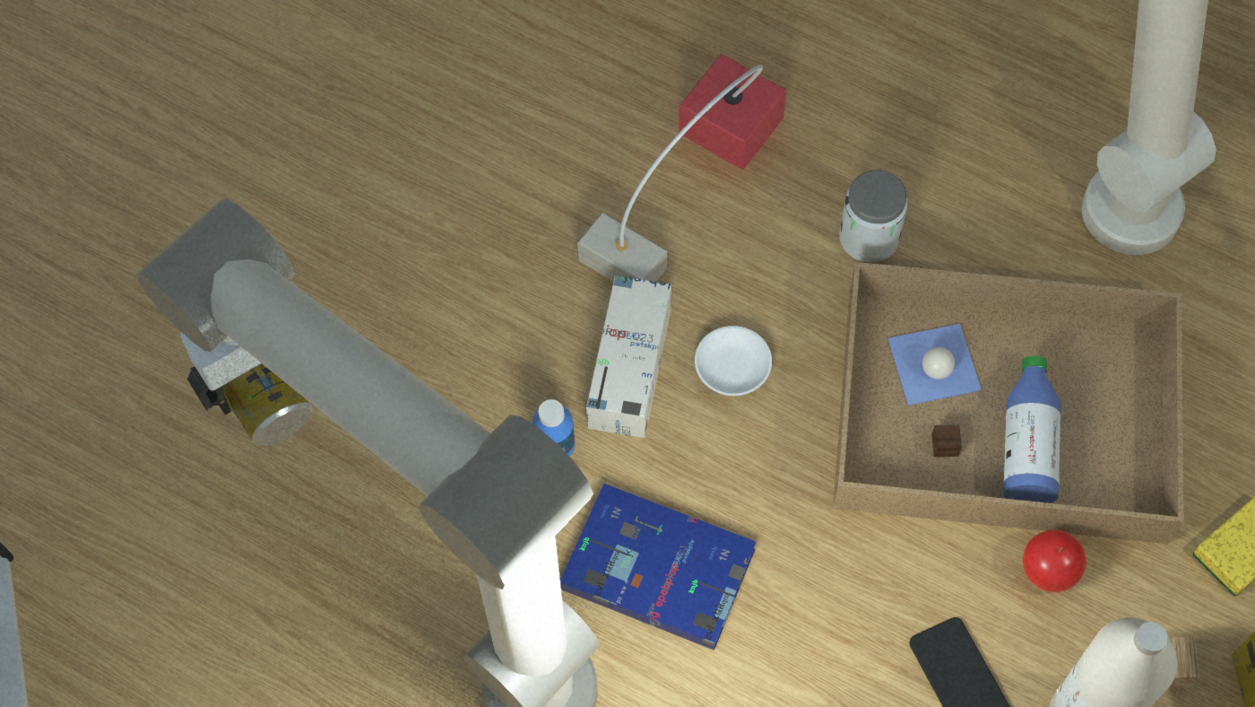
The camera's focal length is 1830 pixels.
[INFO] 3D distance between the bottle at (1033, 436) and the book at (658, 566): 0.5 metres
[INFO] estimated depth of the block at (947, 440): 2.2 metres
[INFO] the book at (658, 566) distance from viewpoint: 2.2 metres
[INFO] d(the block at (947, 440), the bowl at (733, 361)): 0.3 metres
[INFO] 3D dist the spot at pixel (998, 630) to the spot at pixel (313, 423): 0.9 metres
